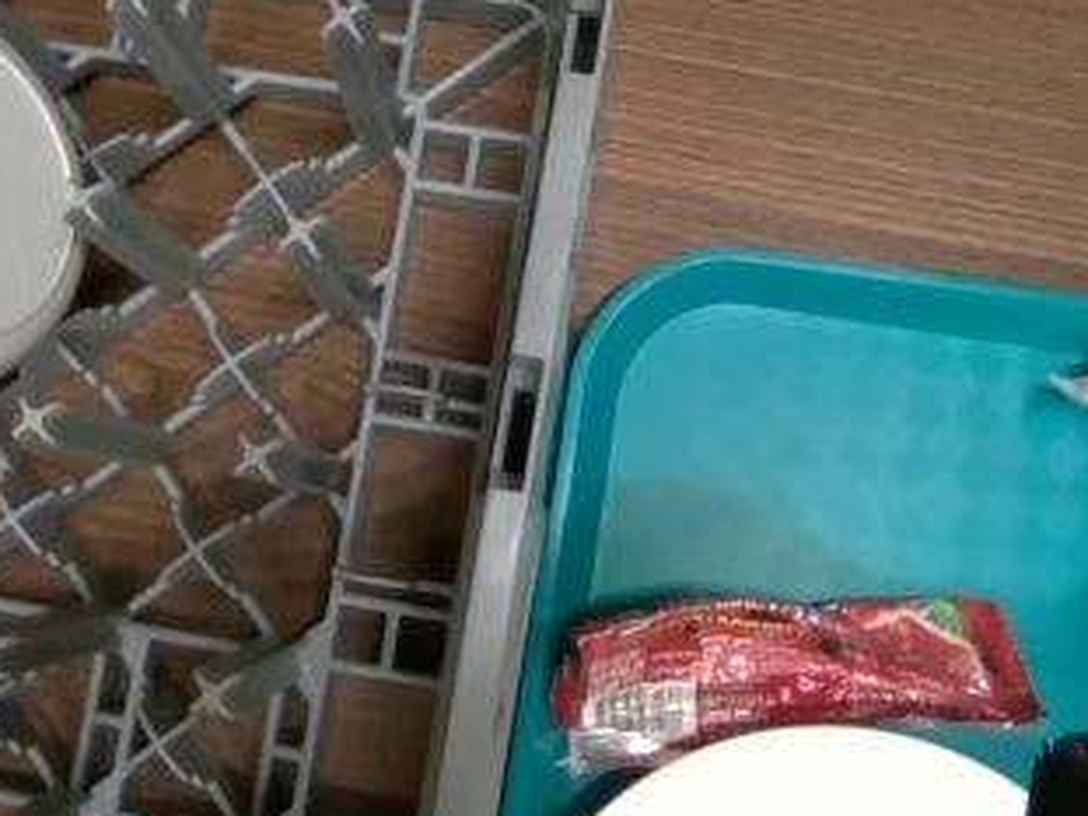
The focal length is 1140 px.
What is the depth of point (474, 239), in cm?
34.5
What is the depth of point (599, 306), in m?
0.354
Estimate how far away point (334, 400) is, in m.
0.342
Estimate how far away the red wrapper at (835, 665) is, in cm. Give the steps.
Actual size ≈ 13.2 cm
Edge pixels: (555, 694), (1011, 648)
Size in the image = sqrt((1011 - 555)^2 + (694 - 648)^2) = 458 px
Distance = focal length * actual size / size in the image = 1140 * 13.2 / 458 = 32.9 cm
